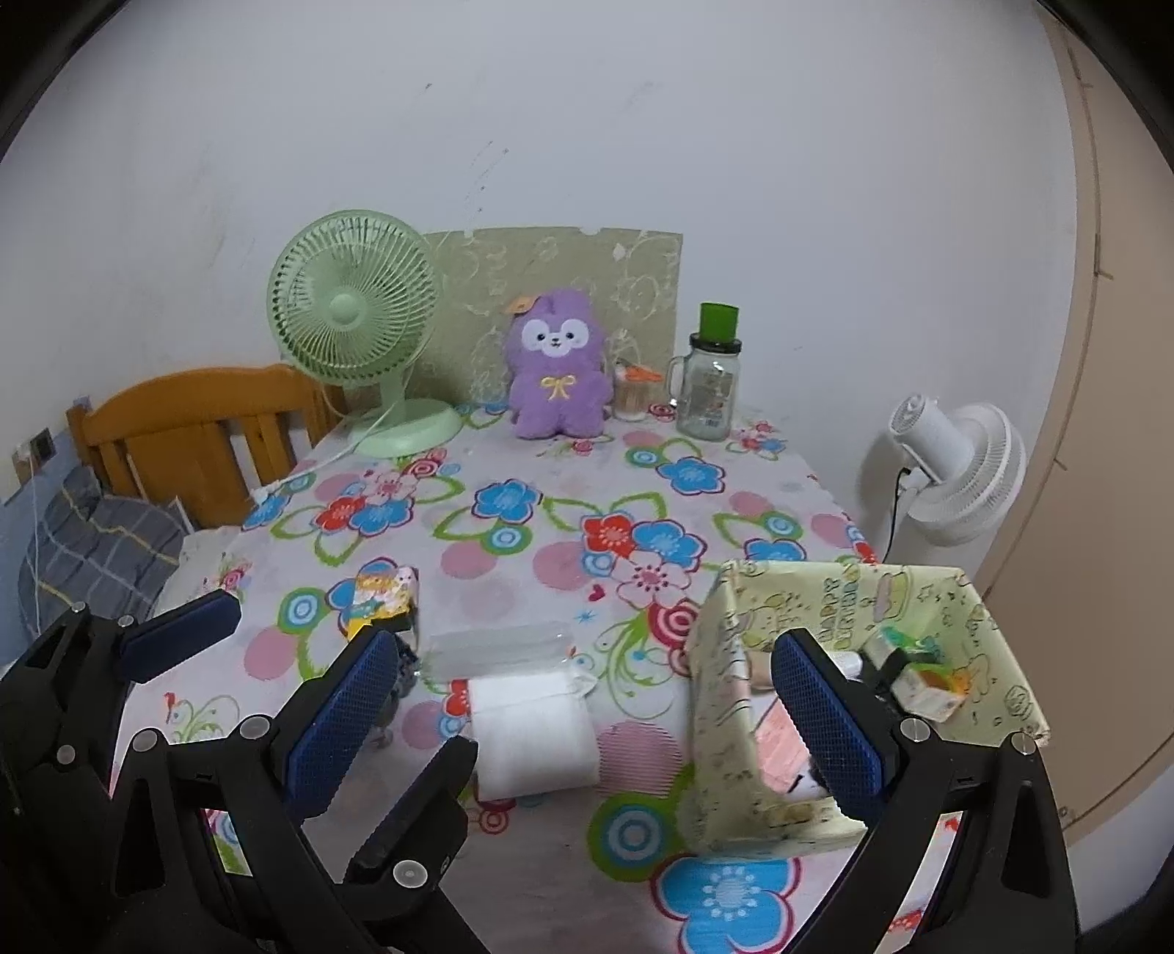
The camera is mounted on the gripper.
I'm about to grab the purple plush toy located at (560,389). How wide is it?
Close to 13.2 centimetres.
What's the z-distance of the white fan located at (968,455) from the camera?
The depth is 58.4 centimetres.
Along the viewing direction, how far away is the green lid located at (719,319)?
Depth: 54.2 centimetres.
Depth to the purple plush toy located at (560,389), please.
It's about 58.9 centimetres away.
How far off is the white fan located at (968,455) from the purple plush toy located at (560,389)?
About 71.6 centimetres.
